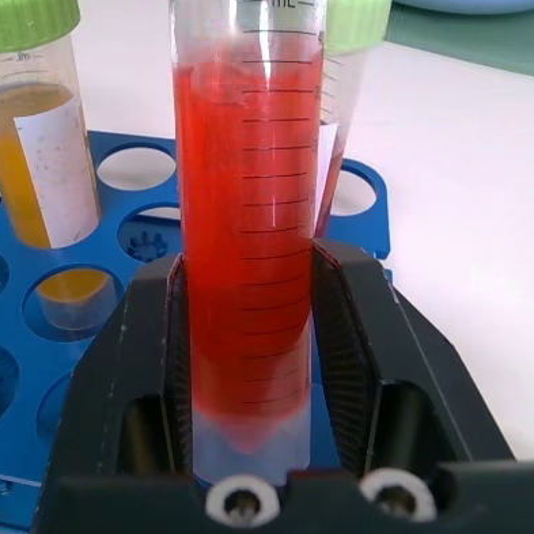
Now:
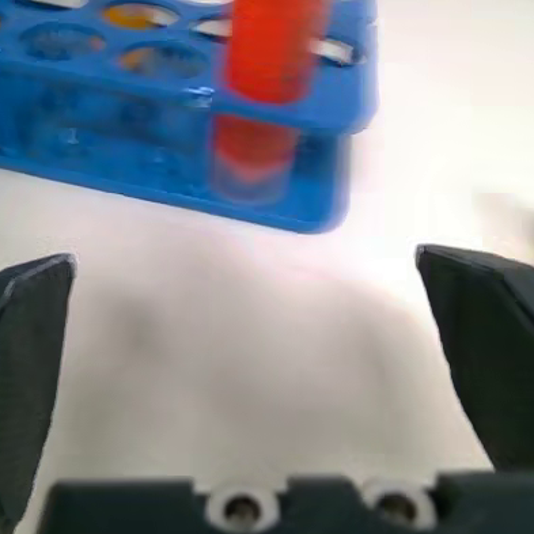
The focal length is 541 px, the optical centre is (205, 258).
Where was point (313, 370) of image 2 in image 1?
out of view
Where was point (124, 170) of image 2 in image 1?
hidden
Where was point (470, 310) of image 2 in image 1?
on the gripper
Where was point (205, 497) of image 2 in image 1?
on the gripper
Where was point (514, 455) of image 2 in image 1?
on the gripper
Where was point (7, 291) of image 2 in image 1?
on the gripper
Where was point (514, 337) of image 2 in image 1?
on the gripper
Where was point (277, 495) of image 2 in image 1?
on the gripper
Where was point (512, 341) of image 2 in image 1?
on the gripper
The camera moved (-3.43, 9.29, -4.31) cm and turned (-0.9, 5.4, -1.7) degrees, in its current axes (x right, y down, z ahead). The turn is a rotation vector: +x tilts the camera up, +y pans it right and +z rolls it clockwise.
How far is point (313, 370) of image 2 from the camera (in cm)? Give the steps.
In image 1: out of view, so can't triangulate
Depth: about 14.9 cm
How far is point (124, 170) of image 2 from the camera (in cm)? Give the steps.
In image 1: hidden, so can't triangulate
Depth: about 19.8 cm
